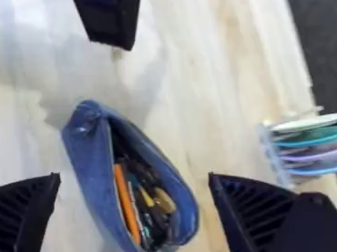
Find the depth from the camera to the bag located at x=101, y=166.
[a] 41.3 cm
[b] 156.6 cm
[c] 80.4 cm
[a] 41.3 cm
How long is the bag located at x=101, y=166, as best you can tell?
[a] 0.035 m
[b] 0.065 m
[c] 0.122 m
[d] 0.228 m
[d] 0.228 m
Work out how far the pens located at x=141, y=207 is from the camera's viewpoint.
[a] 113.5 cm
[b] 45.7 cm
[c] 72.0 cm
[b] 45.7 cm
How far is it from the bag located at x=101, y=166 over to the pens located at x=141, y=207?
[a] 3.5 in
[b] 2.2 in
[a] 3.5 in
